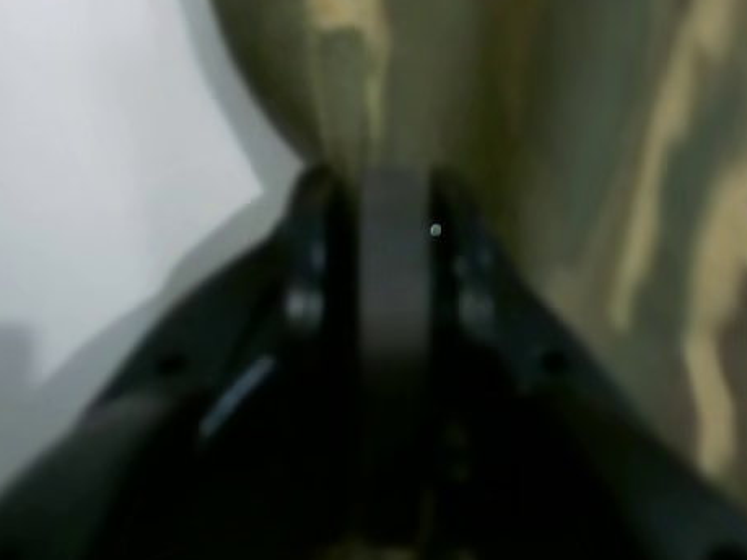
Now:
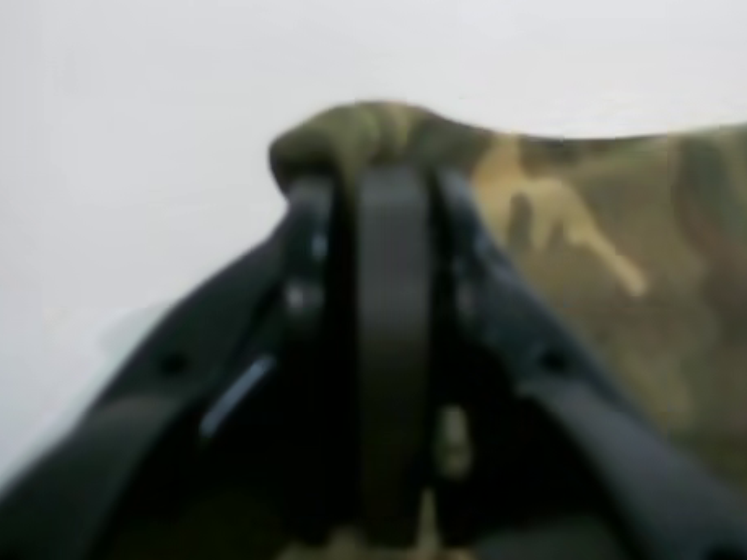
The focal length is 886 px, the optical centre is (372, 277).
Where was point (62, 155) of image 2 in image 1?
out of view
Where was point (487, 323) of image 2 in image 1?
on the gripper
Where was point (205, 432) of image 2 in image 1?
on the gripper
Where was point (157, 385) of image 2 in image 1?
on the gripper
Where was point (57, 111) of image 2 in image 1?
out of view
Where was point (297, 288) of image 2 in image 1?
on the gripper
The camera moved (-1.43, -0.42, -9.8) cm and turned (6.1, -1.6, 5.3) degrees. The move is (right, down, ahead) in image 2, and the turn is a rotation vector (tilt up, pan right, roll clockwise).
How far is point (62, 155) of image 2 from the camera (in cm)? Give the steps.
Same point in image 1: out of view, so can't triangulate
Depth ~ 21.6 cm
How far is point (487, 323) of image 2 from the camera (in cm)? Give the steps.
Same point in image 1: it moves with the camera, so can't triangulate
Depth ~ 9.1 cm
